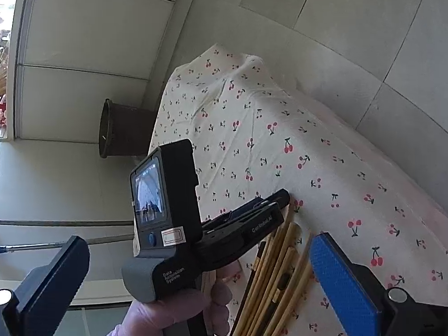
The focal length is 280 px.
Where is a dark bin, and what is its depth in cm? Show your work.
Pixel: (127, 127)
Endpoints: (119, 155), (130, 107)
Size in pixels = sqrt((130 - 119)**2 + (155 - 107)**2) = 49 px
Actual size ~ 21.3 cm
Distance from the camera = focal length * actual size / size in pixels = 280 * 21.3 / 49 = 121.7 cm
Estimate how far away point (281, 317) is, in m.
0.28
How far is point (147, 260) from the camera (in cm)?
18.7
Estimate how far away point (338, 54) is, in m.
0.51
